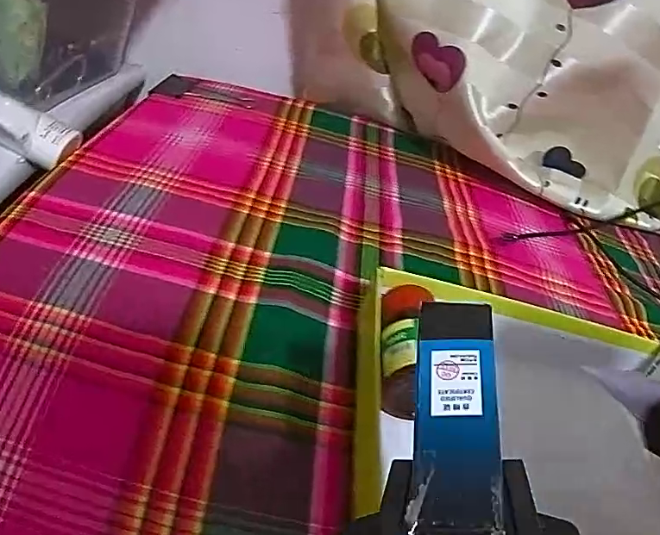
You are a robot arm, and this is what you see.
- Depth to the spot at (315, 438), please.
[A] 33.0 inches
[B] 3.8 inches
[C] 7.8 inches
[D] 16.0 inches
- C
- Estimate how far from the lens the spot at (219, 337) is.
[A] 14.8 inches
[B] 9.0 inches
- B
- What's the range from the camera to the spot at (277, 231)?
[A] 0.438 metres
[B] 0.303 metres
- B
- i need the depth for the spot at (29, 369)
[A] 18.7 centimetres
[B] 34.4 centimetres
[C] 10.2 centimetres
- A
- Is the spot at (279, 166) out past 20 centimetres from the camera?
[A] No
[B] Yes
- B
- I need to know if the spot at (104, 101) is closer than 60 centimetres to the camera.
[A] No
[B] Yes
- B
